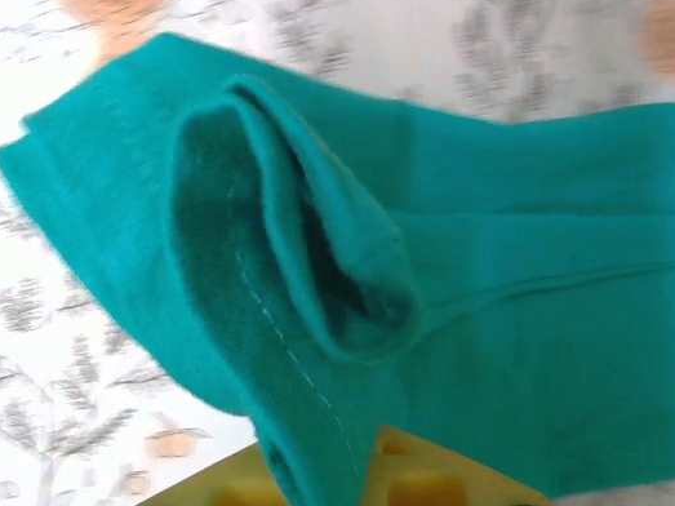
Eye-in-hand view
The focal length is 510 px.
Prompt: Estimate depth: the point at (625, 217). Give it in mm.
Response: 188 mm

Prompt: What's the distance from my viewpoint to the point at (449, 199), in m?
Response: 0.177 m

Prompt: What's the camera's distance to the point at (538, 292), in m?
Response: 0.184 m

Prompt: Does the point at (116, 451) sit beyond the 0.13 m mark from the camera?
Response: yes

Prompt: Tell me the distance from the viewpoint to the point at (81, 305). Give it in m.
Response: 0.166 m

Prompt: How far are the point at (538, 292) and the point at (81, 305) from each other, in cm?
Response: 15.9 cm

